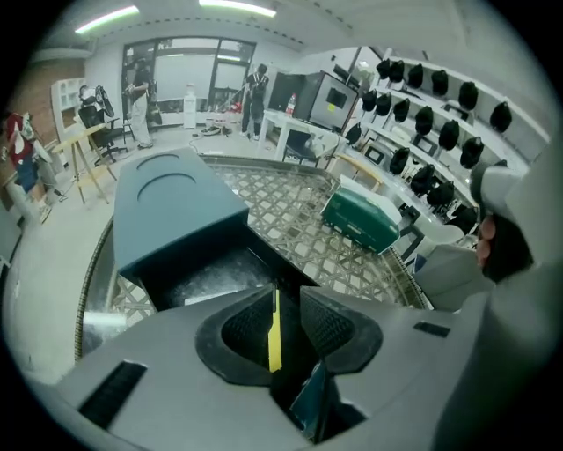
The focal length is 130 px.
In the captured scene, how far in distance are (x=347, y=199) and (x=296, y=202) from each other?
13.1 centimetres

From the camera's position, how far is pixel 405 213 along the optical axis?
2.913 feet

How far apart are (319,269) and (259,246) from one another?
0.385 ft

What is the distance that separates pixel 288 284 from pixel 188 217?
14.5cm

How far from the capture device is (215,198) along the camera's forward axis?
14.9 centimetres

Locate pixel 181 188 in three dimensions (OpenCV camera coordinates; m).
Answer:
(-0.132, -0.046, 0.144)

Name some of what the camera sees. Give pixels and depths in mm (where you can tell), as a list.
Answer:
- knife (274, 333)
- teal lid (171, 203): 126 mm
- green carton (360, 219): 244 mm

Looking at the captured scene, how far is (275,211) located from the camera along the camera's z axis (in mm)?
286

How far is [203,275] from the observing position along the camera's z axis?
0.461 ft

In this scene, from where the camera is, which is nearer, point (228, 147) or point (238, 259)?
point (238, 259)

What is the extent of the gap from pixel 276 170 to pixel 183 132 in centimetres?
347.8

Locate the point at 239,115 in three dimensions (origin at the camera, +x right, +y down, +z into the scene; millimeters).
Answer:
(-1137, -2790, 2759)

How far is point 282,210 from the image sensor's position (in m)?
0.296

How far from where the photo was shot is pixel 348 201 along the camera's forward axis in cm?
24.0

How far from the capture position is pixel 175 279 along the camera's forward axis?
0.409 feet

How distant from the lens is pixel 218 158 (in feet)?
1.181
